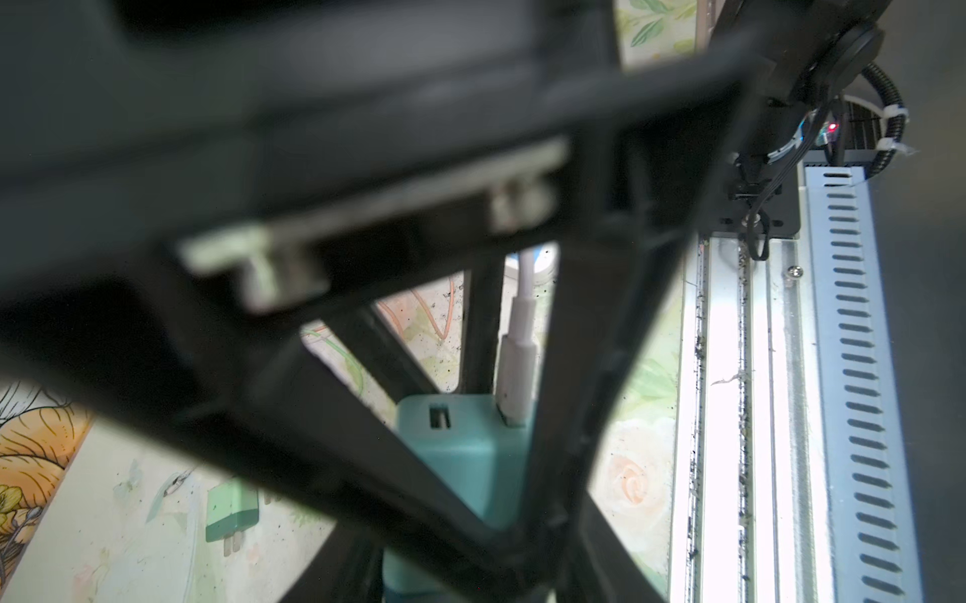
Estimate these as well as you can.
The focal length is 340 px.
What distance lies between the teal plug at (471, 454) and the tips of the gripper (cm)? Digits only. 2.7
